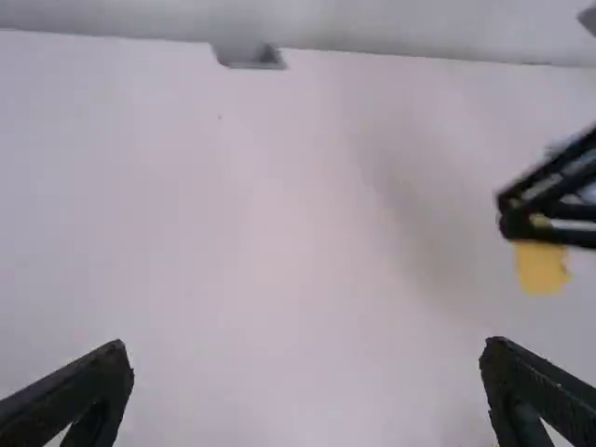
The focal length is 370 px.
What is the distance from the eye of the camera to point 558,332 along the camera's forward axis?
0.314m

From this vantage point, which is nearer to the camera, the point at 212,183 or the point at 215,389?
the point at 215,389

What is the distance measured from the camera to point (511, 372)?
0.081 meters

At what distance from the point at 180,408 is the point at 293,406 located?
6.1cm

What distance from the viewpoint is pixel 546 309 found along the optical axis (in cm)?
32.3

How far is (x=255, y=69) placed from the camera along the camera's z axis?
1.083ft

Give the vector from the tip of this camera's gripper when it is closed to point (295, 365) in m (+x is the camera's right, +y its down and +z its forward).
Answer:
(-0.007, 0.047, 0.118)

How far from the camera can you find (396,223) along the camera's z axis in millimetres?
302

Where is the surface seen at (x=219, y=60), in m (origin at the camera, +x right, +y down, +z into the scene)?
(-0.076, -0.146, 0.318)

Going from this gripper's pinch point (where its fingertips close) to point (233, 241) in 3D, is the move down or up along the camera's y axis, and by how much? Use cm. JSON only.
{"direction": "up", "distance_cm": 2.5}

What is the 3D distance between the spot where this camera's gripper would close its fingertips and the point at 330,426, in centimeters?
13.4

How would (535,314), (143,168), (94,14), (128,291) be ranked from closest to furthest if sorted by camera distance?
(128,291) → (143,168) → (94,14) → (535,314)

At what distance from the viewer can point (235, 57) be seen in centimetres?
33.6

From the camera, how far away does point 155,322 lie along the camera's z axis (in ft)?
0.638

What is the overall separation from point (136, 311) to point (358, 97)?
0.945ft

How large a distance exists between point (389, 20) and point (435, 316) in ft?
1.104

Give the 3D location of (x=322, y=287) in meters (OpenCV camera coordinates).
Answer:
(0.011, 0.041, 0.245)

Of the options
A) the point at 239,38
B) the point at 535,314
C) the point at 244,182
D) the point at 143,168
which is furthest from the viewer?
the point at 239,38

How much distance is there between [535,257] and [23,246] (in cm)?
27.7

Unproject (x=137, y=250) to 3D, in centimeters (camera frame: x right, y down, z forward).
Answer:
(-9.8, 1.4, 21.0)

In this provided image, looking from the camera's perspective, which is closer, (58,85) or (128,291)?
(128,291)

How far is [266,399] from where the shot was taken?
0.198m

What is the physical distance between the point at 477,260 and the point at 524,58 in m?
0.475

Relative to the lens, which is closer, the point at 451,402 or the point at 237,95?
the point at 451,402

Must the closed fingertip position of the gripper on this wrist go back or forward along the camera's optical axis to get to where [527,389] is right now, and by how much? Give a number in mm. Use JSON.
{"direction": "back", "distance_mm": 19}

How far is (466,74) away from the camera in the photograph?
49.5 cm

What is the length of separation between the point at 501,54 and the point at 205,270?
1.922 feet
